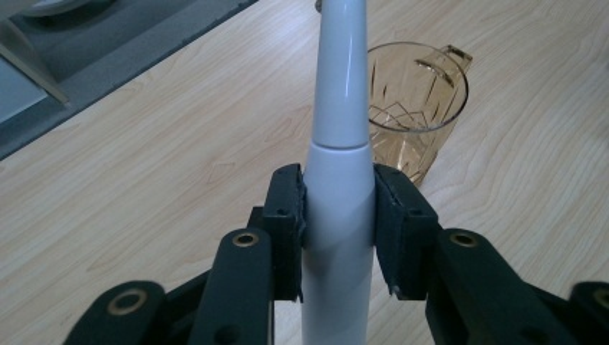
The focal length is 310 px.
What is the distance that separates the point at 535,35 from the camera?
342 mm

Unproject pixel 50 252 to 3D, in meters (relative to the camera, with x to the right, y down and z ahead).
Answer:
(-0.230, 0.072, 0.280)

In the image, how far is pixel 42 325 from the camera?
25.0 cm

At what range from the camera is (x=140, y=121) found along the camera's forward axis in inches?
13.53

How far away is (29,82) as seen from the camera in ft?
3.723

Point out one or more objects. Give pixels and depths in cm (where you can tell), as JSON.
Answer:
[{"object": "white electric toothbrush", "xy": [338, 178], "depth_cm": 8.6}, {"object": "amber glass mug", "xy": [412, 108]}]

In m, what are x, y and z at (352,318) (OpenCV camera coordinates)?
(0.017, 0.051, 0.108)

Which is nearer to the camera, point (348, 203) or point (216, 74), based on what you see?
point (348, 203)

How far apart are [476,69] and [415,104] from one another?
12.2 cm

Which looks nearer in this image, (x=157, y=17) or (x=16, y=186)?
(x=16, y=186)

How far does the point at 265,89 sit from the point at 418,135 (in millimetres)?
202

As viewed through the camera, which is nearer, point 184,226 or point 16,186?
point 184,226

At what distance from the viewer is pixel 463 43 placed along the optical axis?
13.64 inches

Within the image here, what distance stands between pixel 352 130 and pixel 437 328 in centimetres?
5.1

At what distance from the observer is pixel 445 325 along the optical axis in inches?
2.62

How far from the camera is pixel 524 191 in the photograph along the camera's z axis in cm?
26.1

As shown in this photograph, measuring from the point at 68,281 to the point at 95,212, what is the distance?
63mm

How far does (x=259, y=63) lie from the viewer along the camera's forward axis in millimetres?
365
